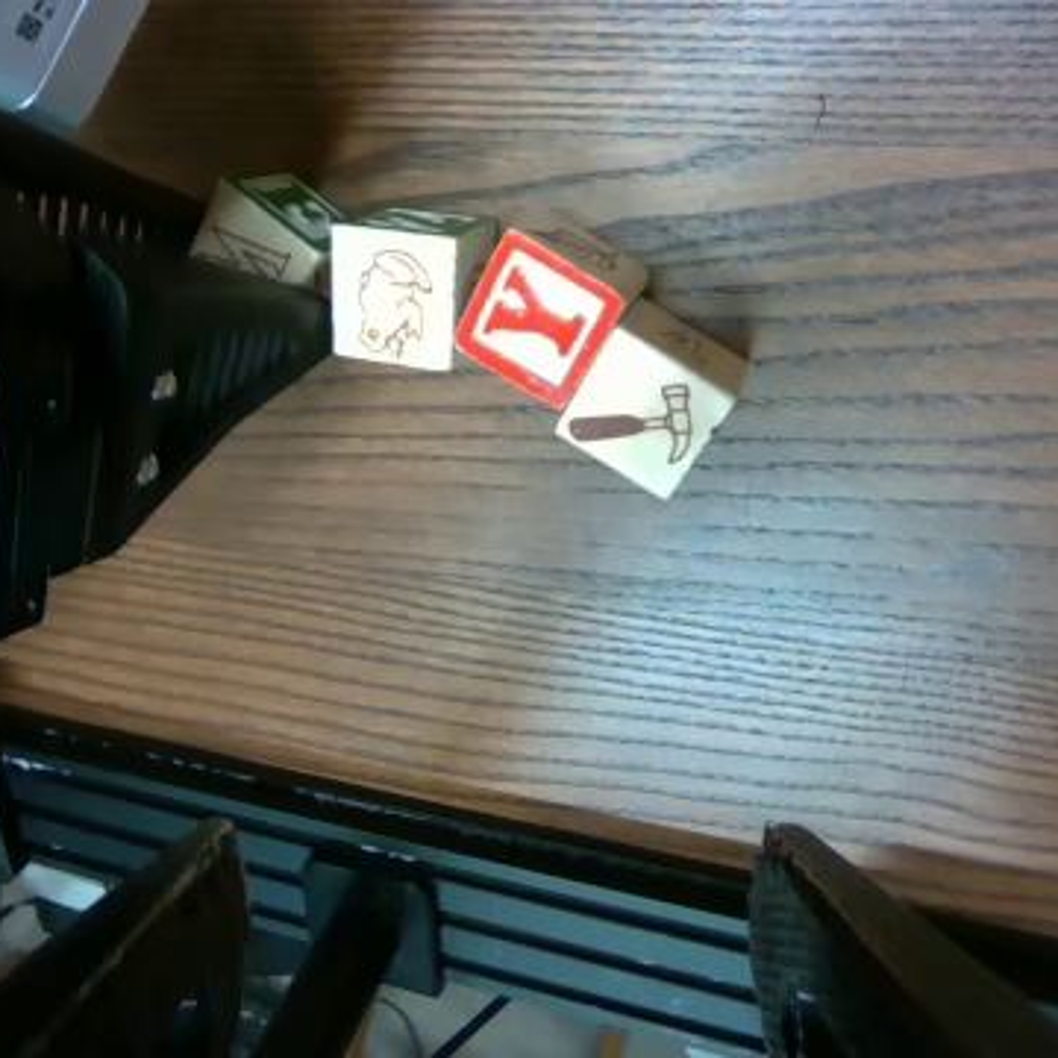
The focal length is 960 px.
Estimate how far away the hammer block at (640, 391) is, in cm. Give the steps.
True size ≈ 2.9 cm
Edges: (595, 364), (711, 433)
Apparent size = sqrt((711 - 595)^2 + (433 - 364)^2) = 135 px
Depth = focal length * true size / apparent size = 960 * 2.9 / 135 = 20.6 cm
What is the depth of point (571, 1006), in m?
0.310
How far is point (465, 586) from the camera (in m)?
0.278
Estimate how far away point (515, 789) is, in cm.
30.4
